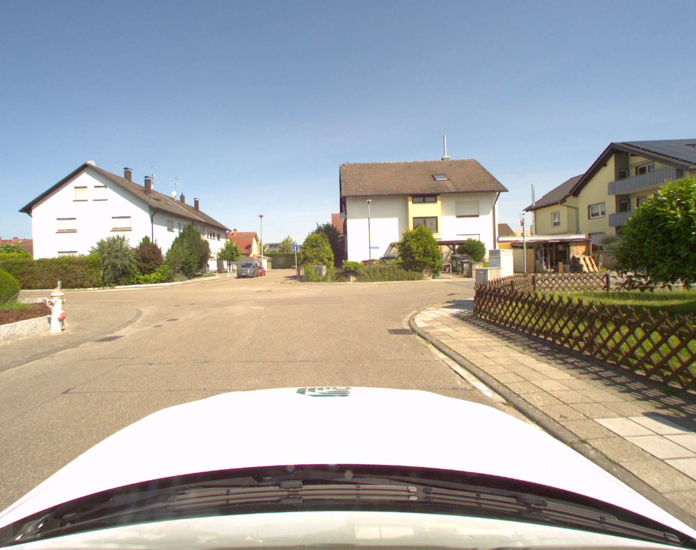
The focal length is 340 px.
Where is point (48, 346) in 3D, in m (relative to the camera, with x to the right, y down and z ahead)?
(-5.83, 1.38, 6.11)

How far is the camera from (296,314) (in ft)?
30.7

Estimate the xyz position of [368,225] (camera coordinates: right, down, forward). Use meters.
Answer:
(1.59, -4.18, 29.01)

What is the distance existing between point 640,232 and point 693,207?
75 cm

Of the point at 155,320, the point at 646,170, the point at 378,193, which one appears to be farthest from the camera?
the point at 646,170

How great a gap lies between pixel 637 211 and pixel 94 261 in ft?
86.0

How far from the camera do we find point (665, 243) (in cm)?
621

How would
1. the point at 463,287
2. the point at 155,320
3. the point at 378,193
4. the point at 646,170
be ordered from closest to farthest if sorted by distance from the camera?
the point at 155,320 < the point at 463,287 < the point at 378,193 < the point at 646,170

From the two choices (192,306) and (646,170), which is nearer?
(192,306)

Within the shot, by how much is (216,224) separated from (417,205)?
2841cm

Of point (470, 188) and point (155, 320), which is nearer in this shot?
point (155, 320)

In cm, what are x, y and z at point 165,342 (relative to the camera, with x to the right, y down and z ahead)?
(-362, 131, 641)

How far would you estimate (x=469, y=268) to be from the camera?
22883mm

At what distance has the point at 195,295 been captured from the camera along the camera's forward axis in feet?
52.0

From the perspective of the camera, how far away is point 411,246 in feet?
71.2

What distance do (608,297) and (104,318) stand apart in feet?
46.2

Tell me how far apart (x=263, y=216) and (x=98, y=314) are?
56300mm

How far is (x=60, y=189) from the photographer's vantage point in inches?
1040

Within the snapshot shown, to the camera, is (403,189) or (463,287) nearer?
(463,287)

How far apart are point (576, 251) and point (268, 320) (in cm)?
2441

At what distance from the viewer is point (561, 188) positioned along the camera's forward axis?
4202cm

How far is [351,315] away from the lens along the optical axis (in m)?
9.20

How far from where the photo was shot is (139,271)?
79.8ft
